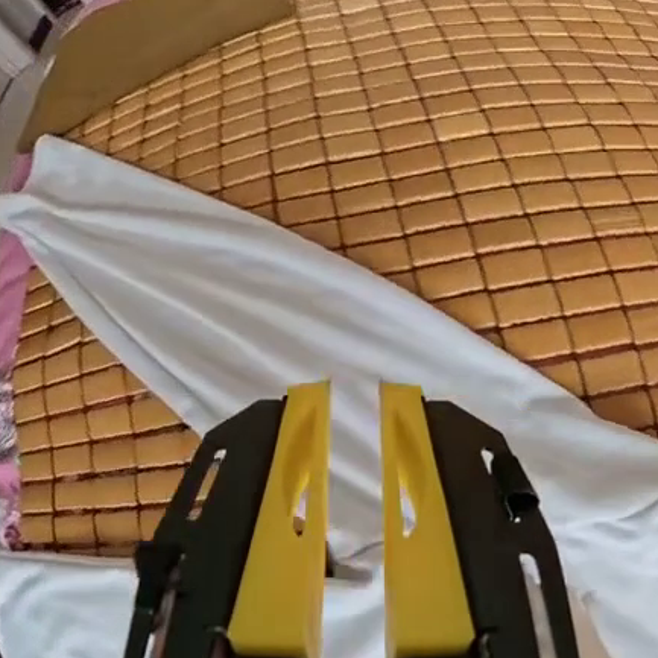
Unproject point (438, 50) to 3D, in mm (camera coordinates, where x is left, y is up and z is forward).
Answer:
(-117, 314, 418)

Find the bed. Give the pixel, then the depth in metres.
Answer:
(563, 143), 0.351 metres

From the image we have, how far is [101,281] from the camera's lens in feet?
1.323

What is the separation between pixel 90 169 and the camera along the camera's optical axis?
0.465m

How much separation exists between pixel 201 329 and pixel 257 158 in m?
0.181

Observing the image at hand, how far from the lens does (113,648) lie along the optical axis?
28.9 centimetres

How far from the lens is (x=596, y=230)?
318mm

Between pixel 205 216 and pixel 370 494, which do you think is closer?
pixel 370 494

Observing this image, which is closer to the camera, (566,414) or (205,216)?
(566,414)

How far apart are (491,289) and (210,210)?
266 millimetres

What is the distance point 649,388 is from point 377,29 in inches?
18.85

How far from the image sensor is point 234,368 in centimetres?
34.0

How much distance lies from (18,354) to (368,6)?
59.0 cm

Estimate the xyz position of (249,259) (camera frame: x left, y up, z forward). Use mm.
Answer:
(69, 61, 369)

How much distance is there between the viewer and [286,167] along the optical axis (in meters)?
0.400

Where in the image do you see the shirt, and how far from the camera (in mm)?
(256,310), 352 mm

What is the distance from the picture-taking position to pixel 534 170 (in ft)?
1.137

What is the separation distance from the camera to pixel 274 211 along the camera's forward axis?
1.270 feet

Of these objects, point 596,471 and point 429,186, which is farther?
point 429,186
